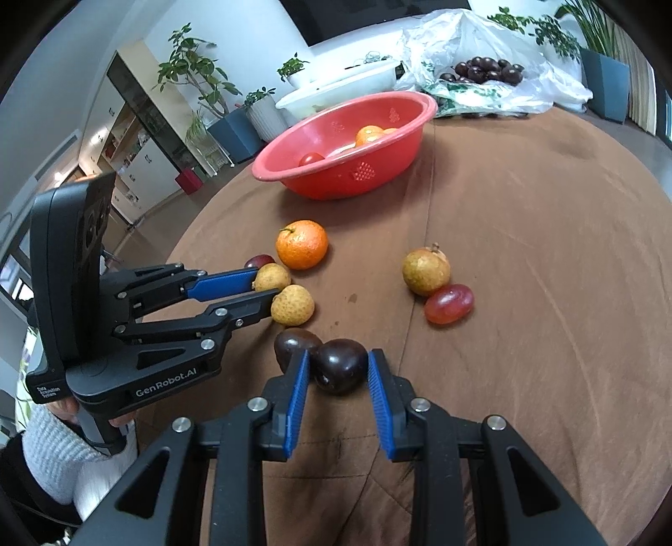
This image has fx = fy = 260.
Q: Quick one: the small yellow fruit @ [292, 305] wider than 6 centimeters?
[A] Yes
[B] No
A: [B]
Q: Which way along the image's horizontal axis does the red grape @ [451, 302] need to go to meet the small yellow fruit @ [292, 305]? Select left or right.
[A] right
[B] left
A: [B]
